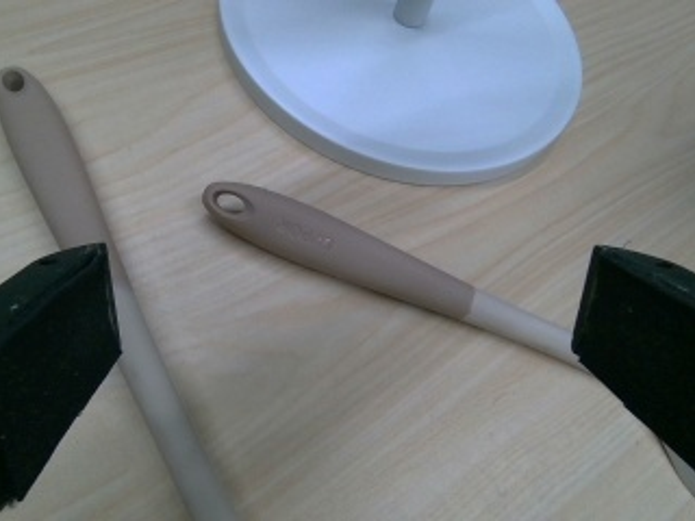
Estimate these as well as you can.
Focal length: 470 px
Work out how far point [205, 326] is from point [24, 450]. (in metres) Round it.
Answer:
0.12 metres
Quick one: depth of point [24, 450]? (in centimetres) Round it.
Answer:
6 centimetres
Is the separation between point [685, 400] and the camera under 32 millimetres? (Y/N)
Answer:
N
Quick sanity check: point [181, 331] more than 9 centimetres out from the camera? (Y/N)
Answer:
Y
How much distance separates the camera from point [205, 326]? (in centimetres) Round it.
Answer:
18 centimetres
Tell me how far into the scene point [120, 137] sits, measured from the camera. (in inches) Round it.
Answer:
8 inches
